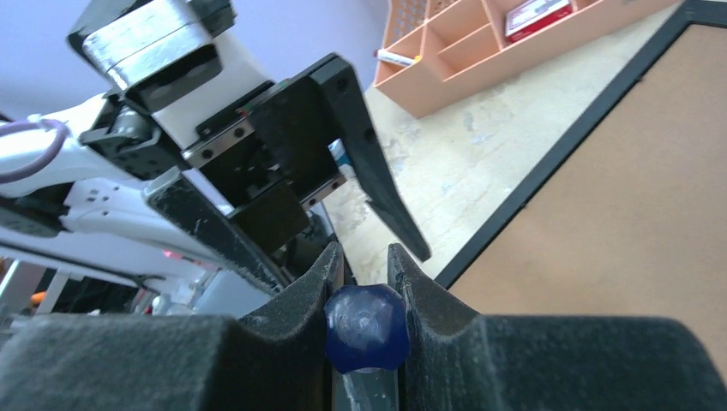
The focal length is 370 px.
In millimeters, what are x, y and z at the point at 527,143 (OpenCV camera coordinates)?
(168, -73, 397)

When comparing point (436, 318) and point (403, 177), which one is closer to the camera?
point (436, 318)

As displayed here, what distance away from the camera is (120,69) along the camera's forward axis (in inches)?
5.56

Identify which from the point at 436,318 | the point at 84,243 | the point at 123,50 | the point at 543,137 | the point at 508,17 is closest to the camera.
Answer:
the point at 436,318

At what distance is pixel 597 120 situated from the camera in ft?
1.06

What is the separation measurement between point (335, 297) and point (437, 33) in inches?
18.49

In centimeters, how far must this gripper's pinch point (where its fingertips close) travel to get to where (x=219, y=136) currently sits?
10.6

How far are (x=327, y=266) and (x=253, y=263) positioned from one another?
0.347 feet

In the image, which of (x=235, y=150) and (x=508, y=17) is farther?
(x=508, y=17)

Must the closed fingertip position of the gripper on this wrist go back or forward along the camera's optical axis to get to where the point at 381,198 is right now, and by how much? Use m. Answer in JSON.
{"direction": "forward", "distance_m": 0.071}

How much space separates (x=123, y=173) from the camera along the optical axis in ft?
1.07

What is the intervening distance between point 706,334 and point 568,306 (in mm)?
81

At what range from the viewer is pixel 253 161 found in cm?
22.6

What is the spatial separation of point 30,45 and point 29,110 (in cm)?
10.0

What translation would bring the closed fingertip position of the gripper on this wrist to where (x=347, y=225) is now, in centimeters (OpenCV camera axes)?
(-3.5, 0.7, 44.0)

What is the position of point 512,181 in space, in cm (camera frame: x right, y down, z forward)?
(15.0, -3.3, 39.3)

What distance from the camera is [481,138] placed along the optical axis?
450 mm

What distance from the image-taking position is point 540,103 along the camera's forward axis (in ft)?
1.33

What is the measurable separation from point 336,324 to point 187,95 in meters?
0.15

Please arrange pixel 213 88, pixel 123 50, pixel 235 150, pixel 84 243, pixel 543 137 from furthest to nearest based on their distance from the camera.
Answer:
pixel 84 243 > pixel 543 137 > pixel 235 150 > pixel 213 88 > pixel 123 50

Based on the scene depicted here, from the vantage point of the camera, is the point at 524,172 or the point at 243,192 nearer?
the point at 243,192

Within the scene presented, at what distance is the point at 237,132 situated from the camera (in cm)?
20.2

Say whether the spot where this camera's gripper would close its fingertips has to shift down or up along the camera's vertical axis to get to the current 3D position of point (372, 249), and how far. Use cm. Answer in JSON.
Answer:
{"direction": "down", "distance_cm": 3.8}

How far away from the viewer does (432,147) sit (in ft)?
1.67

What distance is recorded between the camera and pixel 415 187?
0.50m

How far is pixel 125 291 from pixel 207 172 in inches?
67.63

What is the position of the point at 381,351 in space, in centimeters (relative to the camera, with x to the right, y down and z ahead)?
(0.3, 3.3, 8.7)
